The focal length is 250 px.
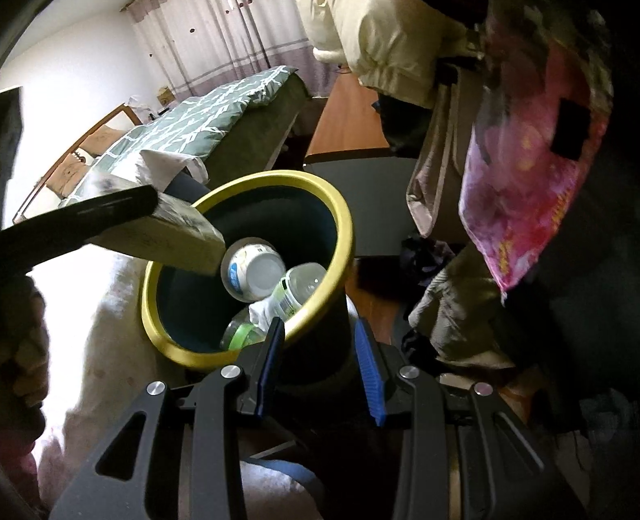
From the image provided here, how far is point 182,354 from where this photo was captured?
162 mm

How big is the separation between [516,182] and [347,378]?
38.8 cm

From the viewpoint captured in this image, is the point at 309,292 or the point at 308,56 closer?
the point at 309,292

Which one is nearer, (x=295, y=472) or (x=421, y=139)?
(x=295, y=472)

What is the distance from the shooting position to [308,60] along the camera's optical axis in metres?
2.019

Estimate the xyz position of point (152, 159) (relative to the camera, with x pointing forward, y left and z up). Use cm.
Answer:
(37.8, 32.6, 19.8)

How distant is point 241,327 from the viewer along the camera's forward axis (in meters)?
0.287

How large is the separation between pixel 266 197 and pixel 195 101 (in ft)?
6.981

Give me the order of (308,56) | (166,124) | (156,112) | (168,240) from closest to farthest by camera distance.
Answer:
(168,240) < (166,124) < (308,56) < (156,112)

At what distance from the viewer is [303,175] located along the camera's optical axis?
0.259 meters

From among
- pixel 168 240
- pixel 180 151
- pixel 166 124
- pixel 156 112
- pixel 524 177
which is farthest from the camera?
pixel 156 112

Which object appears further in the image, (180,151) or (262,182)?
(180,151)

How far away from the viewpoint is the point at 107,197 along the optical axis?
0.095m

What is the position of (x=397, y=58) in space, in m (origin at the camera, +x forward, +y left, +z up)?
(0.139, -0.060, 0.154)

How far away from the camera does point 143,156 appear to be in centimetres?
36.1

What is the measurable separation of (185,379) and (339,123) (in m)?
0.667

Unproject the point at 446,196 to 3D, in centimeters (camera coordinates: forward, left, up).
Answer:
(19.2, -10.9, 5.5)

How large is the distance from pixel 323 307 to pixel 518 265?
0.130 metres

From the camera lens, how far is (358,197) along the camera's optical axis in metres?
0.585

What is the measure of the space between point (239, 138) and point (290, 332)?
3.588ft

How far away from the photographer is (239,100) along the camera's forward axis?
101.9 cm

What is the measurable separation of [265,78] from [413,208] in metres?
1.642

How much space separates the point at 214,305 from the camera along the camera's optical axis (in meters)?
0.315
